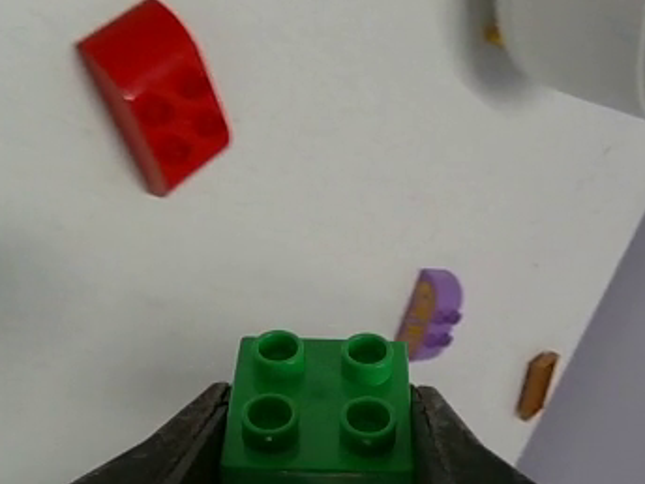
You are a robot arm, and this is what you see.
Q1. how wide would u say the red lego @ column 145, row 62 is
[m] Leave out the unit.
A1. 0.034

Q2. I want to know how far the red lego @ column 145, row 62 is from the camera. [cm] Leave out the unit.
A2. 23.5

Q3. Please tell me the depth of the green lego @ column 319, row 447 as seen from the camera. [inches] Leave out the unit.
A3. 4.7

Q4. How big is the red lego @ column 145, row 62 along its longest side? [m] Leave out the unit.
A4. 0.055

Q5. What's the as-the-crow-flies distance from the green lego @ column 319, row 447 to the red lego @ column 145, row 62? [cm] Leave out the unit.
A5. 16.6

